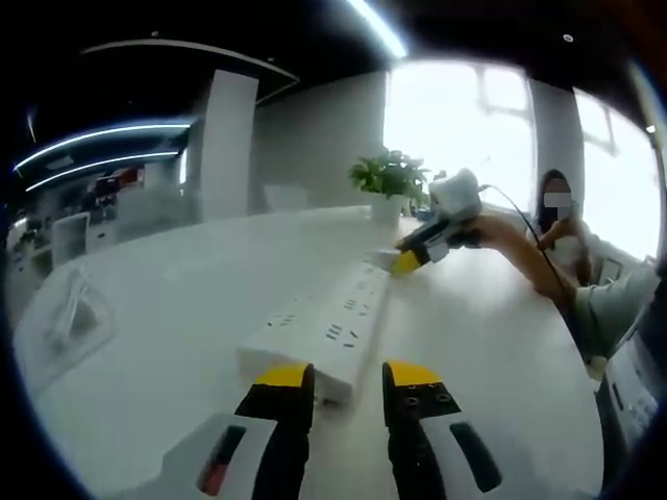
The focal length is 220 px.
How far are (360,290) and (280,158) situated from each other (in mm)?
3225

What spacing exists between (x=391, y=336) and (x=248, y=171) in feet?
9.385

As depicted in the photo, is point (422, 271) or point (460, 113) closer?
point (422, 271)

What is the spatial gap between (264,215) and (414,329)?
3.195 ft

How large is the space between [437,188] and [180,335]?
382 millimetres

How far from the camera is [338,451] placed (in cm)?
9.0

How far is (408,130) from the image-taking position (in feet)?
6.306

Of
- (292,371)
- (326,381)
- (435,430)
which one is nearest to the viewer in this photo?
(435,430)

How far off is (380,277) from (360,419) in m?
0.189

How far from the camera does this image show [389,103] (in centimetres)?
191.8

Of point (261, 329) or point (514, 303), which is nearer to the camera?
point (261, 329)

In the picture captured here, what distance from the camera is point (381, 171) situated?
0.853m

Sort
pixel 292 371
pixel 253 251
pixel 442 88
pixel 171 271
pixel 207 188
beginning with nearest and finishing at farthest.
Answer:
pixel 292 371 < pixel 171 271 < pixel 253 251 < pixel 442 88 < pixel 207 188

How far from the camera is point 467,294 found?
11.71 inches

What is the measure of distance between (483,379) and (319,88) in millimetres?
3286

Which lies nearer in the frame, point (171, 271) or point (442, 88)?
point (171, 271)

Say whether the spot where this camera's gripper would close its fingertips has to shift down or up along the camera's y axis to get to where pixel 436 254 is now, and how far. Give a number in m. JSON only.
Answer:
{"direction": "up", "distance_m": 0.062}

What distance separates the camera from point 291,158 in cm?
280.1

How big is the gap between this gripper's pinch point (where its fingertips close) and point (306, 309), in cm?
6.5

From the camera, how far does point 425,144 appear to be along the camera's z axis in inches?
73.68

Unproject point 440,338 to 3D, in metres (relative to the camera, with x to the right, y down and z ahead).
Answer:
(0.100, 0.077, 0.199)

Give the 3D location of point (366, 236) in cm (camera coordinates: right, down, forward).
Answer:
(7.0, -7.4, 63.7)

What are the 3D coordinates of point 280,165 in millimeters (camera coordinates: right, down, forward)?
(-901, -1432, 2922)

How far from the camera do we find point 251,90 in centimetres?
204.3

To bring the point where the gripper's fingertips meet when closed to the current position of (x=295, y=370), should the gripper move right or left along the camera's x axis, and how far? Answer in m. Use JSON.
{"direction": "left", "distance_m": 0.020}

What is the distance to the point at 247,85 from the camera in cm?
197.1

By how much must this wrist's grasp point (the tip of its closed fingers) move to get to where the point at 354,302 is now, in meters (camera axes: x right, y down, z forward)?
(0.014, -0.013, 0.077)
